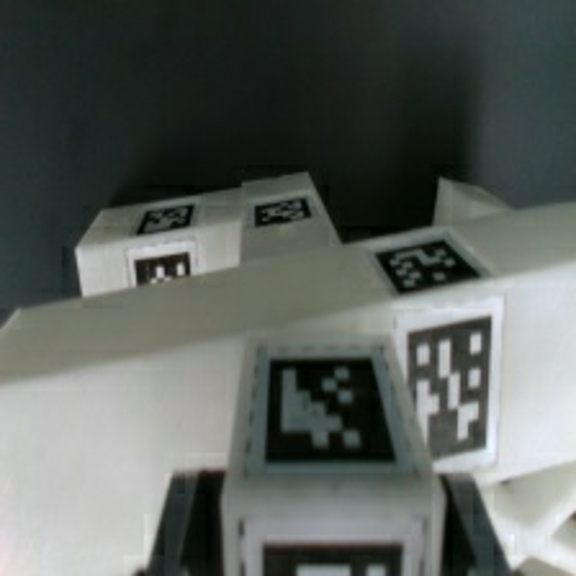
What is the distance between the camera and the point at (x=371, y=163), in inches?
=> Approximately 7.1 inches.
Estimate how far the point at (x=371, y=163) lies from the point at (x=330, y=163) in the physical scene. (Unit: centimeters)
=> Straight line: 1.8 centimeters.
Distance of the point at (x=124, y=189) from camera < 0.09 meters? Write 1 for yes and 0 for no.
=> 0
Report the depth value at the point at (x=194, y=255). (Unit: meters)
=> It's about 0.148 meters away.
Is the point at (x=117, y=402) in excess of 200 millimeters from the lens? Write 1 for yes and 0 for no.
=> 0
